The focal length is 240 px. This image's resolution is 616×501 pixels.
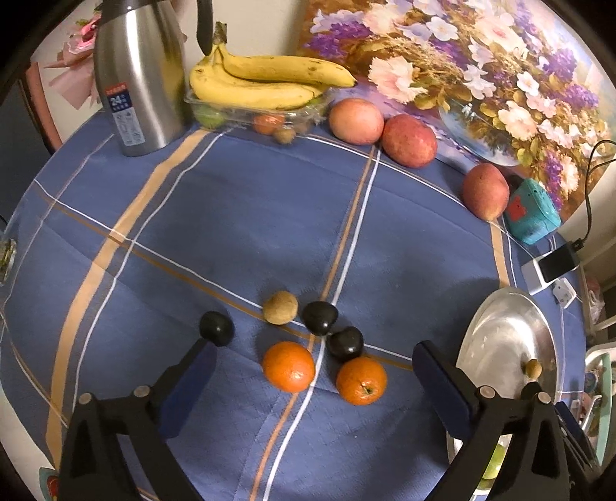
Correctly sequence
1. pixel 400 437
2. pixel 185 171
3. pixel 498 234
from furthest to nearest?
pixel 498 234 > pixel 185 171 > pixel 400 437

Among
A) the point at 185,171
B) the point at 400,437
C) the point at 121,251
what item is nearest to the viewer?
the point at 400,437

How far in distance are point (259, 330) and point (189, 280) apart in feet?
0.24

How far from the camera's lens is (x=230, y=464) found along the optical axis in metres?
0.13

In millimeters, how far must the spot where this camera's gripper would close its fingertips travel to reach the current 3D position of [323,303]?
47

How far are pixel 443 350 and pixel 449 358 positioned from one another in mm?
11

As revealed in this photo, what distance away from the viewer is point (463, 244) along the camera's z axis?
239mm

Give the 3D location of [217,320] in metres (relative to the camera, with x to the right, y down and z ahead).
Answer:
(-0.065, 0.035, 0.153)

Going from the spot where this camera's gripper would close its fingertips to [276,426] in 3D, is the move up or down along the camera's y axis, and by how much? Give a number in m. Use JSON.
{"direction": "down", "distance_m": 0.080}

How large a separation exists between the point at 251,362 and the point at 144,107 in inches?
11.94

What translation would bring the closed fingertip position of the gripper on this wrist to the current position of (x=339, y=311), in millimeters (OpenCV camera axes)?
(23, -1, 58)

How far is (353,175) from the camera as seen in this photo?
0.829 ft

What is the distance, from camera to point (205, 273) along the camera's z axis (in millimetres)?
184

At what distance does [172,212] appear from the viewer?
0.20 m

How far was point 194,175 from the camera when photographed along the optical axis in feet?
0.73

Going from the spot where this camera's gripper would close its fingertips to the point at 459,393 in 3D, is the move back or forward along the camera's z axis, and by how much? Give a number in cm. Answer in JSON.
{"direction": "back", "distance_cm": 6.8}

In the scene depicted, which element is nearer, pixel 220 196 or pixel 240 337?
pixel 240 337

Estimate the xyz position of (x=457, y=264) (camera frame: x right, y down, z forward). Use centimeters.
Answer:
(16.2, -0.6, 22.5)

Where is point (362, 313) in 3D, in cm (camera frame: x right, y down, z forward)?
(4.2, 3.6, 19.1)

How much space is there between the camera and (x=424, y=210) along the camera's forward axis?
0.25 metres

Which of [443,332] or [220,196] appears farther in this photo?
[220,196]

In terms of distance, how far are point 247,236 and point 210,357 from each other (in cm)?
12.8

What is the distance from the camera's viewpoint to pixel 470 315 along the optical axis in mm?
204

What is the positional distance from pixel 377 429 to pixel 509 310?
0.20 meters

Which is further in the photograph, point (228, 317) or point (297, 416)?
point (228, 317)

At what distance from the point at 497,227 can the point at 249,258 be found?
0.34 meters

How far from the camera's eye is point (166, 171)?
222mm
